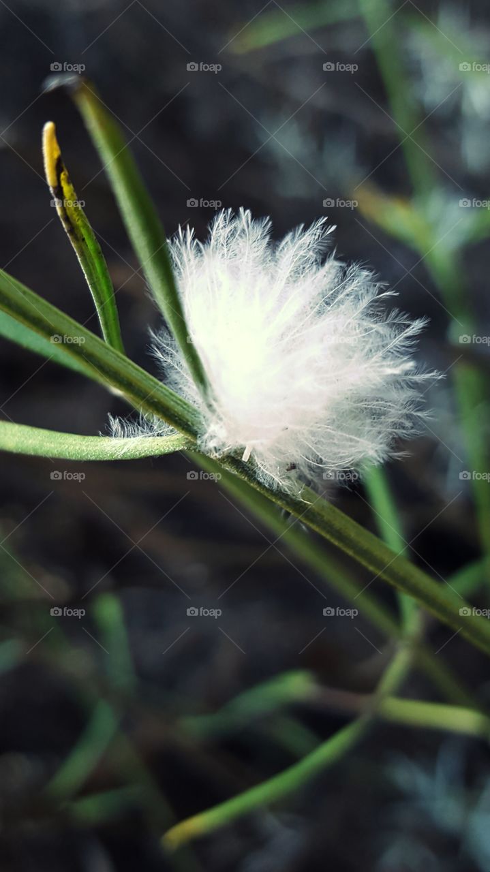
The distance from the camera to the curved green leaf at pixel [81, 236] comes out to seven centimetres.
The estimated depth of the green stem at pixel [136, 215] from the camera is six centimetres.
The white fluffy feather at pixel [290, 351] appears at a camera distance of eight centimetres.
The distance from the camera to the point at [336, 358] comes out to eight centimetres.
Seen from the camera, the point at [221, 323] lies at a depth of eight centimetres.
The distance from the camera to the point at [326, 455] comes out to eight centimetres.
